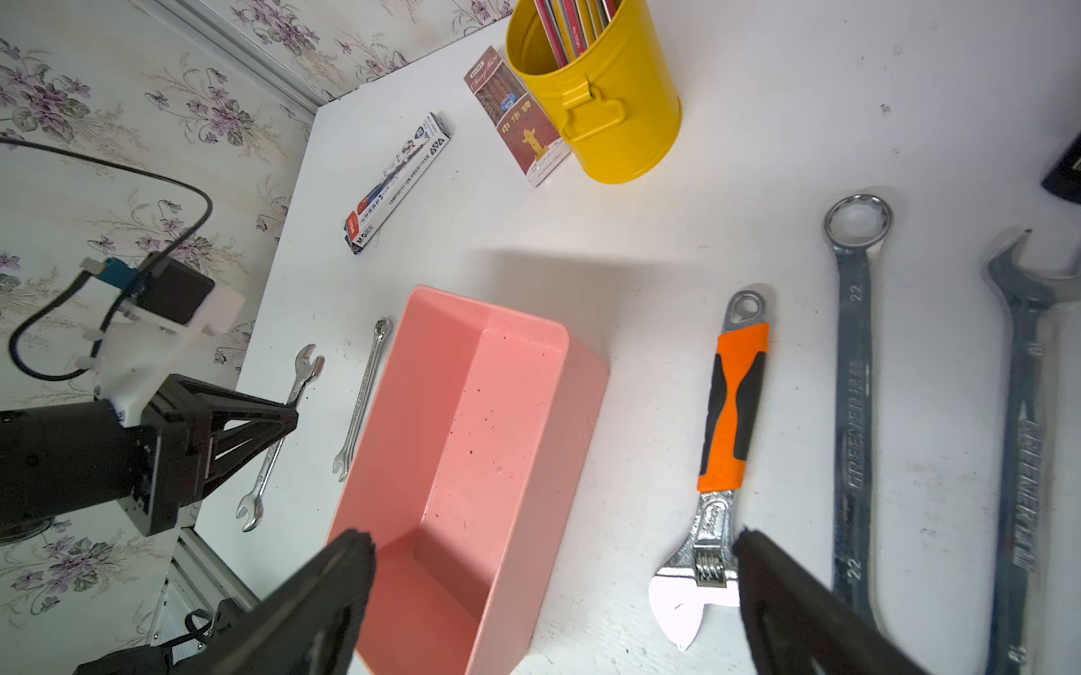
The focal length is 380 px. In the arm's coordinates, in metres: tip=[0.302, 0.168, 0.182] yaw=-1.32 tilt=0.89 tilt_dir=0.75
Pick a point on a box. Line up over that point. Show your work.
Box: at (470, 451)
Spot straight below the gripper: (686, 495)
Error right in the picture ≈ -0.177 m
Error up in the picture ≈ 0.026 m
Picture right, in the arm's axes = (cos(yaw), sin(yaw)) = (cos(-1.32), sin(-1.32)) = (0.248, -0.969)
Picture up, in the arm's axes = (-sin(yaw), cos(yaw)) = (0.969, 0.248)
Move = error right × picture right + error up × picture up = -0.177 × (0.248, -0.969) + 0.026 × (0.969, 0.248) = (-0.019, 0.178) m
New position = tip + move = (0.302, 0.168) + (-0.019, 0.178) = (0.283, 0.346) m
Distance to move = √((-0.019)² + 0.178²) = 0.179 m
Lined up before the move (within 0.02 m)? 0.179 ≥ 0.02, so no
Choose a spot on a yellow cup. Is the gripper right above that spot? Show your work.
Yellow cup: at (610, 99)
Spot straight below the gripper: (686, 495)
Error right in the picture ≈ -0.008 m
Error up in the picture ≈ 0.227 m
Picture right, in the arm's axes = (cos(yaw), sin(yaw)) = (cos(-1.32), sin(-1.32)) = (0.248, -0.969)
Picture up, in the arm's axes = (-sin(yaw), cos(yaw)) = (0.969, 0.248)
Move = error right × picture right + error up × picture up = -0.008 × (0.248, -0.969) + 0.227 × (0.969, 0.248) = (0.218, 0.064) m
New position = tip + move = (0.302, 0.168) + (0.218, 0.064) = (0.520, 0.232) m
Distance to move = √(0.218² + 0.064²) = 0.227 m
Lined up (within 0.02 m)? 0.227 ≥ 0.02, so no
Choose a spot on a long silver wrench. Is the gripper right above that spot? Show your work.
Long silver wrench: at (861, 209)
Spot straight below the gripper: (686, 495)
Error right in the picture ≈ 0.116 m
Error up in the picture ≈ 0.156 m
Picture right, in the arm's axes = (cos(yaw), sin(yaw)) = (cos(-1.32), sin(-1.32)) = (0.248, -0.969)
Picture up, in the arm's axes = (-sin(yaw), cos(yaw)) = (0.969, 0.248)
Move = error right × picture right + error up × picture up = 0.116 × (0.248, -0.969) + 0.156 × (0.969, 0.248) = (0.180, -0.074) m
New position = tip + move = (0.302, 0.168) + (0.180, -0.074) = (0.482, 0.094) m
Distance to move = √(0.180² + (-0.074)²) = 0.195 m
Lined up (within 0.02 m)? 0.195 ≥ 0.02, so no
